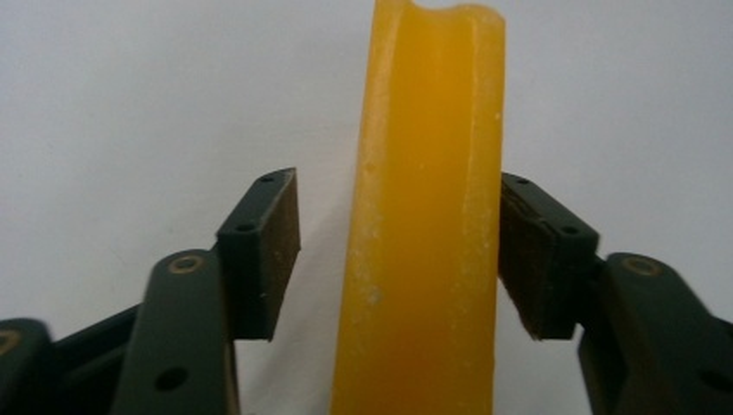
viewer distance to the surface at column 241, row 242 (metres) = 0.073
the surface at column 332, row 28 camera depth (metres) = 0.153
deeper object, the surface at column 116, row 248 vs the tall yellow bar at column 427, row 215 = surface at column 116, row 248
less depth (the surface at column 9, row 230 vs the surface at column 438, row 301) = surface at column 438, row 301
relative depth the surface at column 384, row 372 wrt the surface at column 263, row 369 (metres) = -0.061
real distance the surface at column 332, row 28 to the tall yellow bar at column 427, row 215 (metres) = 0.112
